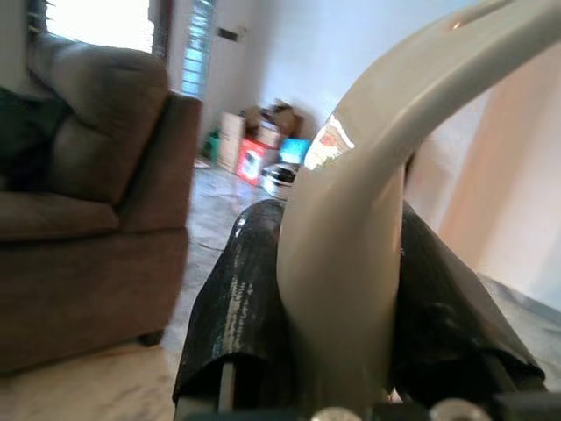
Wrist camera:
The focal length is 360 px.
The point at (87,258) has a depth from the camera of 34.1in.
From where the picture was taken, the point at (53,172) is about 33.8in away.
In the comparison between the point at (31,243) and the point at (460,84), the closer to the camera is the point at (460,84).
The point at (48,240) appears at a camera distance of 32.1in.
The distance from the camera to the point at (182,147) is 36.4in.
